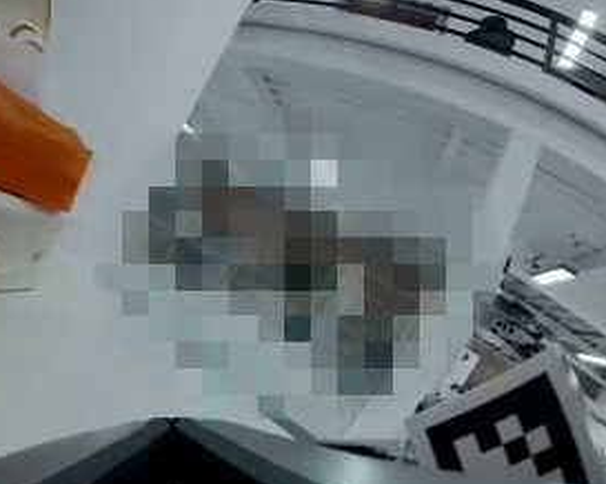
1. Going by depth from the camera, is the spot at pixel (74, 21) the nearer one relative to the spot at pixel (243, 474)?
No.
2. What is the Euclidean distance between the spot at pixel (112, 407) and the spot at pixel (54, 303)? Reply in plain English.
In the real scene, the spot at pixel (112, 407) and the spot at pixel (54, 303) are separated by 14.3 cm, point to point.
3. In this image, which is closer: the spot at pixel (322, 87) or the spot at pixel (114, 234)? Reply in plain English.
Out of the spot at pixel (322, 87) and the spot at pixel (114, 234), closest to the camera is the spot at pixel (114, 234).
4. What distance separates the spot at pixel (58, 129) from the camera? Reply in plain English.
The spot at pixel (58, 129) is at a depth of 20.5 cm.
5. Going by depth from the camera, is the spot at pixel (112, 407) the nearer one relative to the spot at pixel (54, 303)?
Yes.
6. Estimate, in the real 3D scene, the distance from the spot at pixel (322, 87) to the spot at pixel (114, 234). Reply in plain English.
The 3D distance between the spot at pixel (322, 87) and the spot at pixel (114, 234) comes to 279.8 cm.
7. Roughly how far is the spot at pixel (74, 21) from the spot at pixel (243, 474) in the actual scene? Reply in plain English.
The direct distance between the spot at pixel (74, 21) and the spot at pixel (243, 474) works out to 42.8 cm.
